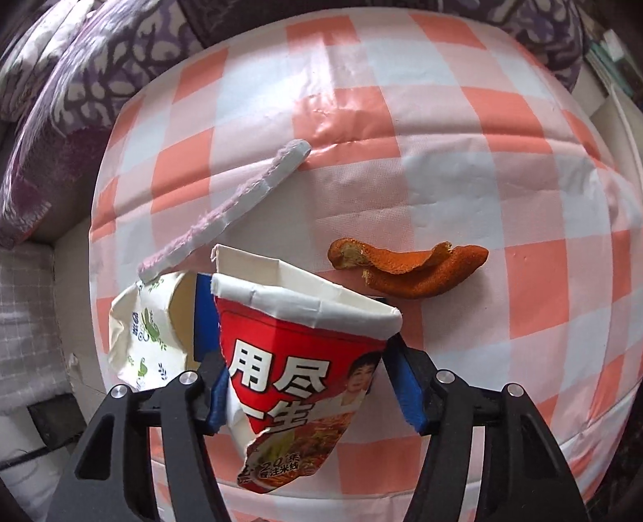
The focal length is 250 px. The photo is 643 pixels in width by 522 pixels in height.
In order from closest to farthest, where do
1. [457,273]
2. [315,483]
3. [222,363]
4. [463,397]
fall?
[463,397]
[222,363]
[457,273]
[315,483]

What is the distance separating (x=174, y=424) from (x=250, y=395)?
1.00 inches

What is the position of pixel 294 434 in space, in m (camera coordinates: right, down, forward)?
(-0.009, 0.061, 0.074)

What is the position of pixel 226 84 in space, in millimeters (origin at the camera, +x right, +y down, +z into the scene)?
(-73, -139, 153)

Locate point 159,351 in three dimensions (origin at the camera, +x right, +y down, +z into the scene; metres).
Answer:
(-0.098, 0.055, 0.124)

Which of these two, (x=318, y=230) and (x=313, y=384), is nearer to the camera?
(x=313, y=384)

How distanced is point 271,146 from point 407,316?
12.2 centimetres

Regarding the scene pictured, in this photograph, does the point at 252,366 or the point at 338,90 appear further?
the point at 338,90

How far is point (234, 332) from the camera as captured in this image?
0.07 metres

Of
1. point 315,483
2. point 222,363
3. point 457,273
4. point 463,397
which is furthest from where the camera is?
point 315,483

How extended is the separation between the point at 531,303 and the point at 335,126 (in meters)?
0.16

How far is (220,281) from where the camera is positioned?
0.07 metres

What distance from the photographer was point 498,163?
0.371ft

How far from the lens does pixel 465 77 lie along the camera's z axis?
11.9 cm

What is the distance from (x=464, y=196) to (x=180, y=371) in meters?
0.19

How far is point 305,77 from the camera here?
138 mm

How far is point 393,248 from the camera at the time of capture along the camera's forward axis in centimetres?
13.0

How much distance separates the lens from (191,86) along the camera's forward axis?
164mm

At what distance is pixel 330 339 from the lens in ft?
0.23

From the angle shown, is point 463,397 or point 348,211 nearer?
point 463,397

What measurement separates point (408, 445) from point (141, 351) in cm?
18.3

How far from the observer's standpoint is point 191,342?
12.2cm

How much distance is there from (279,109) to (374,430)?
0.682 feet
